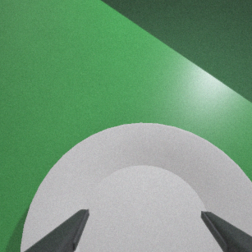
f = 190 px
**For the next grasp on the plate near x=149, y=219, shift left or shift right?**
right

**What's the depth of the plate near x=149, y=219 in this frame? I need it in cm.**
19.9cm

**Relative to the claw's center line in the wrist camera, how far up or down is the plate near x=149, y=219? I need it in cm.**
4.9cm down

